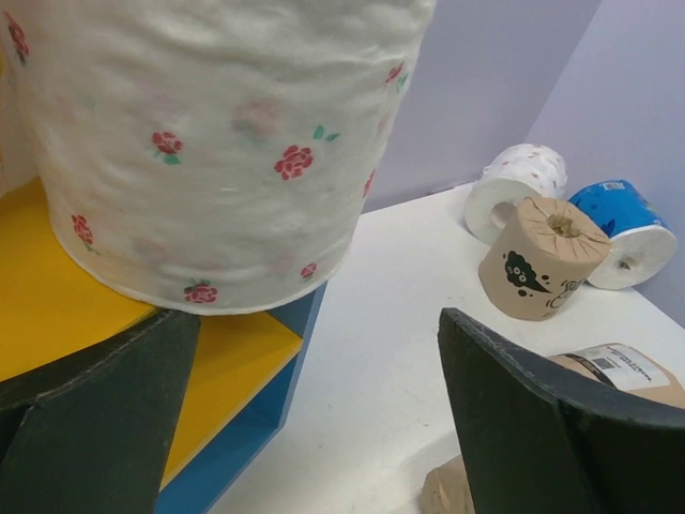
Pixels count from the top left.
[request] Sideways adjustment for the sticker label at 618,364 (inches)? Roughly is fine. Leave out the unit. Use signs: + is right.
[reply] 10
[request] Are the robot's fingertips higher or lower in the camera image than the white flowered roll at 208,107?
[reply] lower
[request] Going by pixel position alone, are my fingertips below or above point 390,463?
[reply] above
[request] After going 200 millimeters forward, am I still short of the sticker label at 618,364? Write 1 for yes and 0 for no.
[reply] 0
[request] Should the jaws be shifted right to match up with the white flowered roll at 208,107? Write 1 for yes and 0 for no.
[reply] 0
